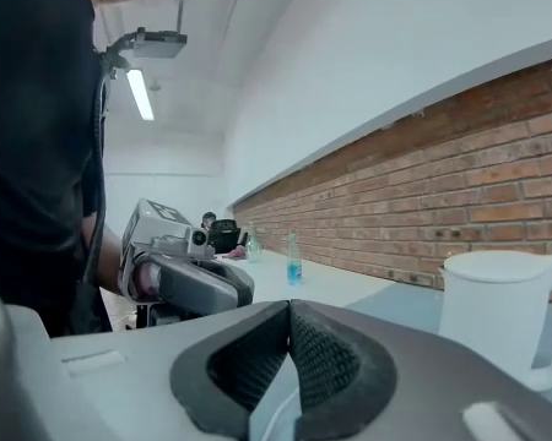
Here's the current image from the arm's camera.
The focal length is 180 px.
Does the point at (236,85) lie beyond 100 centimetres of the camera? yep
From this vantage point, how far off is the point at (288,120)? About 121 centimetres from the camera.
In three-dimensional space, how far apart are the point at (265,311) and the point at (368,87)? About 85 centimetres.
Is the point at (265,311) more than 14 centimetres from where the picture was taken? nope
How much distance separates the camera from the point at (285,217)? It's about 161 centimetres away.
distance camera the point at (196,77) Maybe 209 centimetres.
